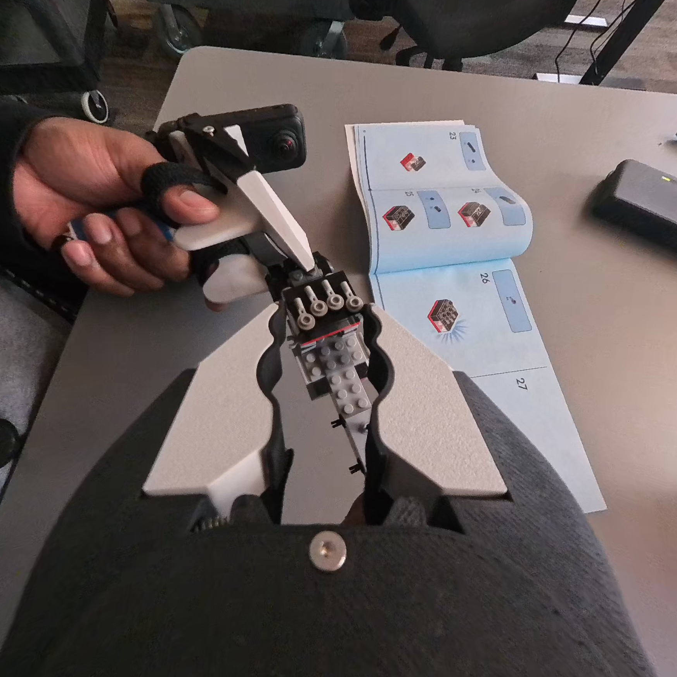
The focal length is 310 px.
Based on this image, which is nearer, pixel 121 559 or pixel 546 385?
pixel 121 559

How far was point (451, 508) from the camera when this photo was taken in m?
0.062

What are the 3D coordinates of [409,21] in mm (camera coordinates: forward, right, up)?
(862, 194, 874)

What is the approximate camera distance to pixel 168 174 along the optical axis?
16.0cm

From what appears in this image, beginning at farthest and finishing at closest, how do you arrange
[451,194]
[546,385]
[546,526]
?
[451,194]
[546,385]
[546,526]

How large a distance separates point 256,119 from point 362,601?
286 millimetres

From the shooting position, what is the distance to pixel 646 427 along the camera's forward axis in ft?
0.781

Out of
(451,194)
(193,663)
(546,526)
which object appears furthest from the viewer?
(451,194)

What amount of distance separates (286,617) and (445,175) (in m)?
0.342

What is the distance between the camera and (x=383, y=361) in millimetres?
102

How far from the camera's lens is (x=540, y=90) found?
35.3 centimetres

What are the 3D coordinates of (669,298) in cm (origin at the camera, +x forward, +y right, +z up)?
(27.5, 28.0, 3.4)

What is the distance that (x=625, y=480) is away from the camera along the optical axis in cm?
22.5

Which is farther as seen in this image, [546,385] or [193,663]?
[546,385]

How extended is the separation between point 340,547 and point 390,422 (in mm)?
33

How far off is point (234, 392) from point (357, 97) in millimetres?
375

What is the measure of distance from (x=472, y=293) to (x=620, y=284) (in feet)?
0.432

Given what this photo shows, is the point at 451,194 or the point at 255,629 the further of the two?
the point at 451,194

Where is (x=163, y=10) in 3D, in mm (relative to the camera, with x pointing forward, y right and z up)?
(1300, -750, 1406)

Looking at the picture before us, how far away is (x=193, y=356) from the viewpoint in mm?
235

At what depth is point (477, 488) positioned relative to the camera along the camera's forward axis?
0.215ft

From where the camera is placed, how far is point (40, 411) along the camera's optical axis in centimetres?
21.4

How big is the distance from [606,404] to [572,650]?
0.858 ft
